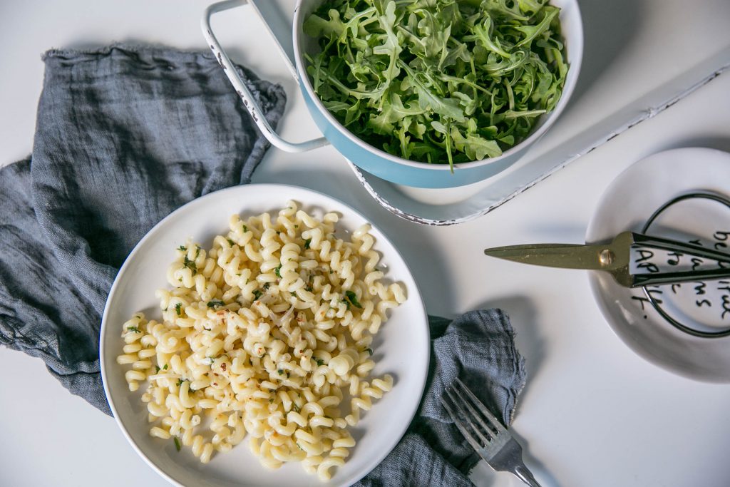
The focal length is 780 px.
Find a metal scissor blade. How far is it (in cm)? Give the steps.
Pixel: (569, 254)
Endpoints: (484, 252), (629, 252)
Size in pixels = 629 - 484 = 145 px
True size: about 10.3 cm
Distance from the camera = focal length * true size / size in pixels = 780 * 10.3 / 145 = 55.4 cm
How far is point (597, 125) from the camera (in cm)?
59.2
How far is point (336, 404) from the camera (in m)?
0.567
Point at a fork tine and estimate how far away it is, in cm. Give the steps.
Pixel: (468, 416)
Endpoints: (446, 388), (488, 444)
Size in pixels = sqrt((488 - 446)^2 + (444 - 388)^2) = 70 px
True size: about 5.1 cm
Distance from the camera = focal length * true size / size in pixels = 780 * 5.1 / 70 = 56.8 cm
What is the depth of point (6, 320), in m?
0.591
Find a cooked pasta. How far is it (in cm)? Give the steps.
Pixel: (266, 341)
Endpoints: (154, 436), (373, 249)
Size in pixels = sqrt((373 - 154)^2 + (436 - 249)^2) = 288 px
True size: about 20.8 cm
Distance from the camera = focal length * true size / size in pixels = 780 * 20.8 / 288 = 56.3 cm
